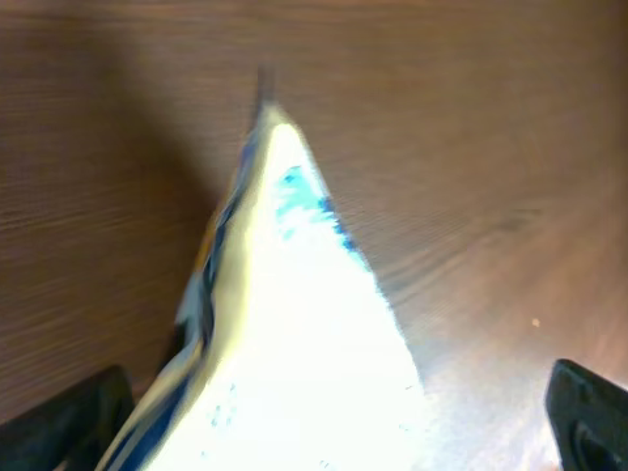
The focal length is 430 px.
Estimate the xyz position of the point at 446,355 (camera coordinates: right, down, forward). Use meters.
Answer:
(0.096, 0.087, 0.301)

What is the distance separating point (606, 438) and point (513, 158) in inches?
12.94

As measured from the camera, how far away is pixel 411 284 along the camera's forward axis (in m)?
0.274

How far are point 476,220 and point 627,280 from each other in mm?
439

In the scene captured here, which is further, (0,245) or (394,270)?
(394,270)

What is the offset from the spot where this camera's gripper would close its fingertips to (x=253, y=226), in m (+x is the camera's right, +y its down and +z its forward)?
(-0.024, -0.036, 0.034)

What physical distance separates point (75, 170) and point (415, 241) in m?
0.194

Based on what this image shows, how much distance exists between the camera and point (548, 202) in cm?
40.5

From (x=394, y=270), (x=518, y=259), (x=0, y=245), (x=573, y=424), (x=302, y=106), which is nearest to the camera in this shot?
(x=573, y=424)

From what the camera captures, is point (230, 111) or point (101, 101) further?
point (230, 111)

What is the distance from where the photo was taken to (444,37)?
28.9cm

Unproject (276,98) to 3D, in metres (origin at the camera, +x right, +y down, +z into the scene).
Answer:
(-0.018, -0.066, 0.206)

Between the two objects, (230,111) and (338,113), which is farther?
(338,113)

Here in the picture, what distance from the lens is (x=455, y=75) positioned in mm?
298

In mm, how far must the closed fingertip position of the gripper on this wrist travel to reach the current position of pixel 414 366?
199

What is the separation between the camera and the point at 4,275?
14.4cm

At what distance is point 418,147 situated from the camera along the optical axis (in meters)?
0.274

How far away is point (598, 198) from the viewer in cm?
49.8

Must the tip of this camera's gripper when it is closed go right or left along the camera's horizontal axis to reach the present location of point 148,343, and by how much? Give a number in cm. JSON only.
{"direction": "left", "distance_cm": 7.1}

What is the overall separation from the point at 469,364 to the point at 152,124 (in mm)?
277

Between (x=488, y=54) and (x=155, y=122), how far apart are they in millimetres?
272

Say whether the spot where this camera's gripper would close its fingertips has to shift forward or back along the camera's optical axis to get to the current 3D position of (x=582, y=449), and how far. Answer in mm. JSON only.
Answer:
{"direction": "back", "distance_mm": 19}

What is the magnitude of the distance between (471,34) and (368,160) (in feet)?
0.499

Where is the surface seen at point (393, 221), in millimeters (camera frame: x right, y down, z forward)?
(49, -8, 260)

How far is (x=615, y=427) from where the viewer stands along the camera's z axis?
0.215ft

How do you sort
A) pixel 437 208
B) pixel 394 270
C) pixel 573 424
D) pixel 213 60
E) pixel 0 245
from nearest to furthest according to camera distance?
pixel 573 424
pixel 0 245
pixel 213 60
pixel 394 270
pixel 437 208

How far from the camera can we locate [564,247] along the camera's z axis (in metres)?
0.433
